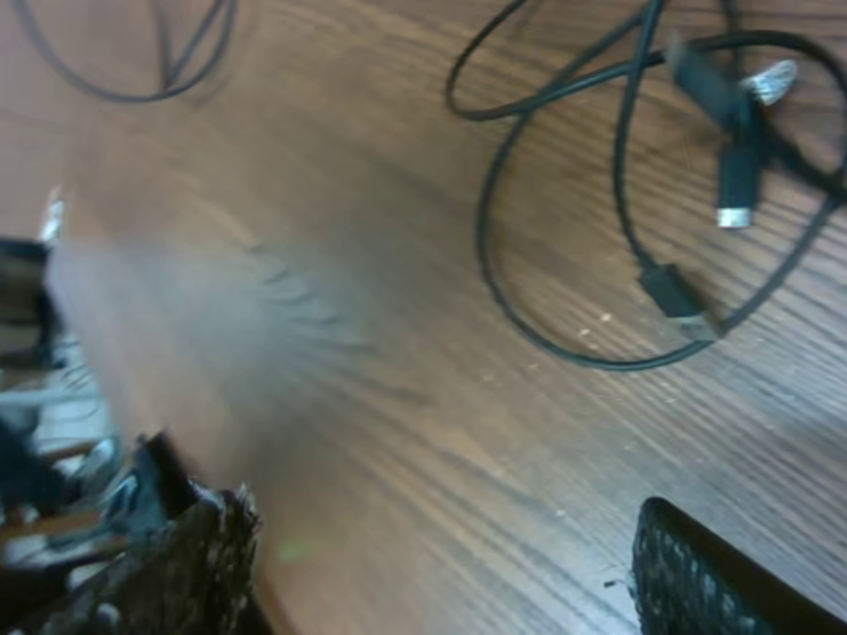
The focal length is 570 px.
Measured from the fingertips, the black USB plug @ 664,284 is 0.122m away.
